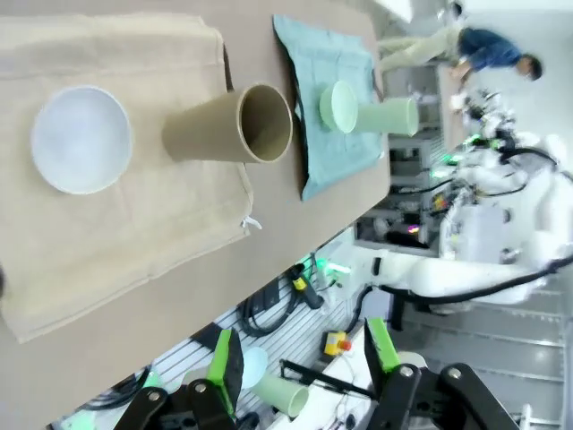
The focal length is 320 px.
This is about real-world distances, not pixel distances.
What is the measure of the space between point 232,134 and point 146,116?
0.158 meters

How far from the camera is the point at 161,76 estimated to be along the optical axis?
40.0 centimetres

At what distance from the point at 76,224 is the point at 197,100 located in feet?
0.831

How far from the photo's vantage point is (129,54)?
13.79 inches

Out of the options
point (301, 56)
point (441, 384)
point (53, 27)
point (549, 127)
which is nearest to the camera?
point (441, 384)

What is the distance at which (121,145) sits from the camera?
13.21 inches

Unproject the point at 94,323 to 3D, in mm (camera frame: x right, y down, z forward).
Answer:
(-256, 139, 378)

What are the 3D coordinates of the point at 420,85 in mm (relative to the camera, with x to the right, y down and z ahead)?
(1220, -1203, 2522)

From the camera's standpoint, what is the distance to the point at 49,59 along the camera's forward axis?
26.2 centimetres

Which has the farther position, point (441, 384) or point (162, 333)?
point (162, 333)

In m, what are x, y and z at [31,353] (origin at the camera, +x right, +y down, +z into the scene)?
(-0.312, 0.164, 0.295)

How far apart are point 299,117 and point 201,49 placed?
27.5cm

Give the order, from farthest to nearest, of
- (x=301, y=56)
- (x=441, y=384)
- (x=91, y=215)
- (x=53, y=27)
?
(x=301, y=56), (x=91, y=215), (x=53, y=27), (x=441, y=384)

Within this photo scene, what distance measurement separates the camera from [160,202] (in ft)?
1.431

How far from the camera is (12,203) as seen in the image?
0.861 feet

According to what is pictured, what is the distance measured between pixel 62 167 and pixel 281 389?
770 mm

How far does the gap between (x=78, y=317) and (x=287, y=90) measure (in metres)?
0.571

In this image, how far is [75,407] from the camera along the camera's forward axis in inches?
13.47

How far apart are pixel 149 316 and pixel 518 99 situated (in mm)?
4139

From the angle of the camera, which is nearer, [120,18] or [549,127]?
[120,18]

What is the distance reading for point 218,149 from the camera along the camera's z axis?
0.350m

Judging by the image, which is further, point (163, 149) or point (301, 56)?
point (301, 56)

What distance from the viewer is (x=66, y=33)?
26.8cm
